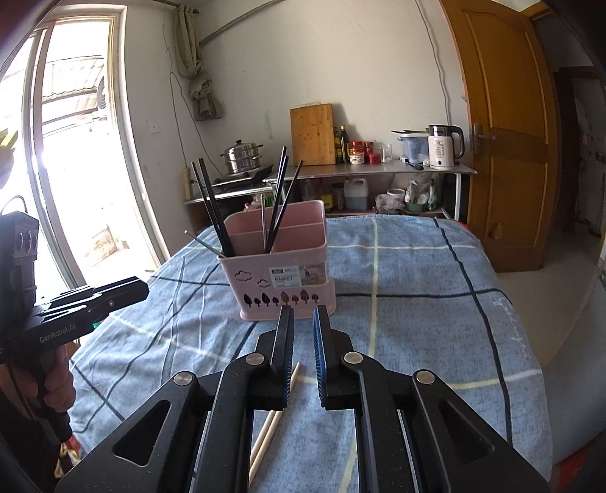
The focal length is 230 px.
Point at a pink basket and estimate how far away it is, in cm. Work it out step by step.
Position in the image: (291, 276)
Opposite edges: (223, 271), (327, 256)
Size in the image = sqrt((327 - 223)^2 + (271 - 256)^2) = 105 px
Real size: about 13.8 cm
Distance from the camera = focal length * real size / size in the image = 230 * 13.8 / 105 = 30.2 cm
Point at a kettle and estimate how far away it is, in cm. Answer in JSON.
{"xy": [442, 156], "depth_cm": 94.8}
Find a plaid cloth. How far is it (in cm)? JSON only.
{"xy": [421, 298], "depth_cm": 30.7}
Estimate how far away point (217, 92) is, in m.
1.457
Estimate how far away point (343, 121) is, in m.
1.394
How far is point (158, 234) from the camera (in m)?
1.329
